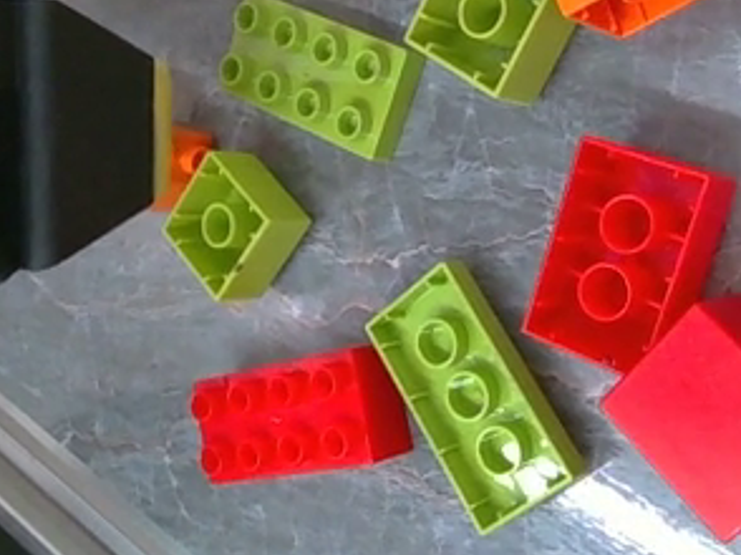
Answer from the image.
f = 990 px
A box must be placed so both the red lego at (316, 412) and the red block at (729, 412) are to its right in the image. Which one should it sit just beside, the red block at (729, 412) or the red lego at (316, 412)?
The red lego.

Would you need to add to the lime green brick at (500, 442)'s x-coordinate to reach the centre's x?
No.

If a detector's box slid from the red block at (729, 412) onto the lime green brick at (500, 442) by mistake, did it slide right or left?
Left.

